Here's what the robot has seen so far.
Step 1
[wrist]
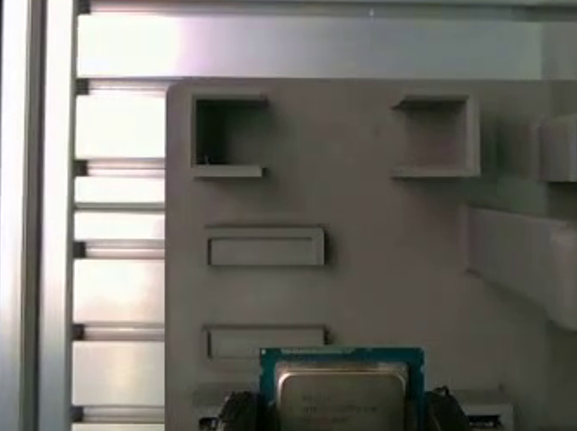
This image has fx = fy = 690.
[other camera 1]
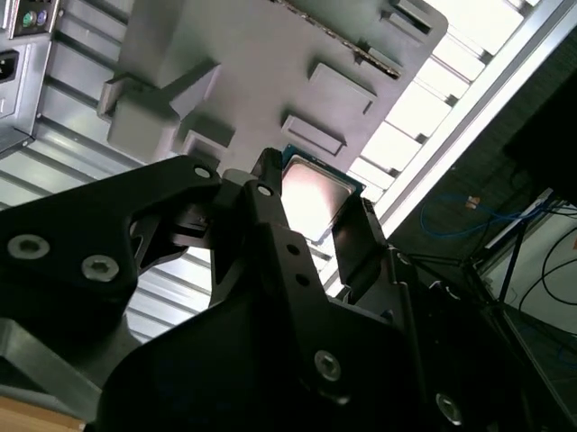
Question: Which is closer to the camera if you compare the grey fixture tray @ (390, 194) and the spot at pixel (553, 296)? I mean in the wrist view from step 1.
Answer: the spot at pixel (553, 296)

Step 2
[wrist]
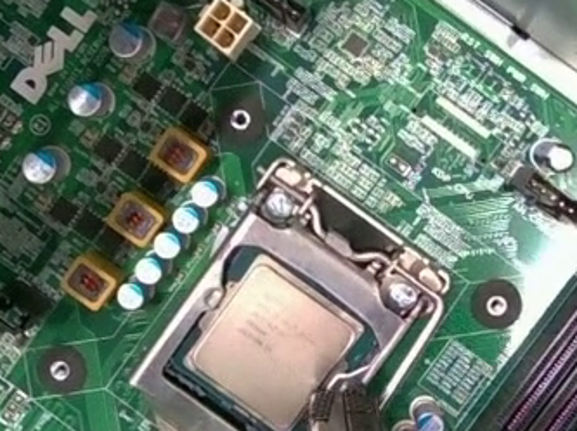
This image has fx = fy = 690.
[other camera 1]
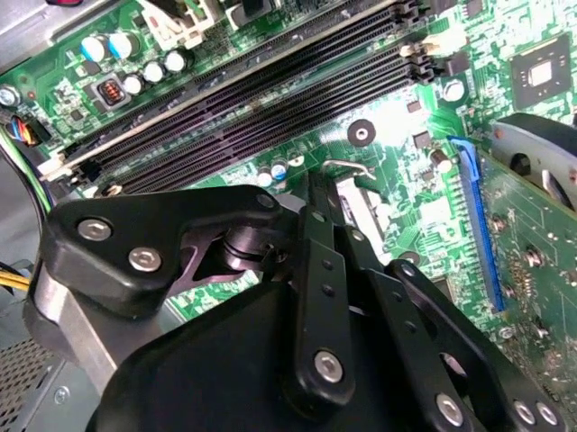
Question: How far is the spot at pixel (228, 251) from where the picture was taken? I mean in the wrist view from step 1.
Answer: 32.1 cm

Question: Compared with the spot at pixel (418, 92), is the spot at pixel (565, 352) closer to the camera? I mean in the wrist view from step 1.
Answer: nope

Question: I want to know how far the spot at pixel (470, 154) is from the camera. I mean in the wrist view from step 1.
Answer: 29.0 cm

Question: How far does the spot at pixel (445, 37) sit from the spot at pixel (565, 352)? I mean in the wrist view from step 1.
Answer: 16.4 cm

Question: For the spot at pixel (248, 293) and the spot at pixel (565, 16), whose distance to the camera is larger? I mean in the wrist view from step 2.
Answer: the spot at pixel (248, 293)

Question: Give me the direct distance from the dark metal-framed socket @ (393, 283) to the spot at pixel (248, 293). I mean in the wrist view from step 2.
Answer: 3.5 cm

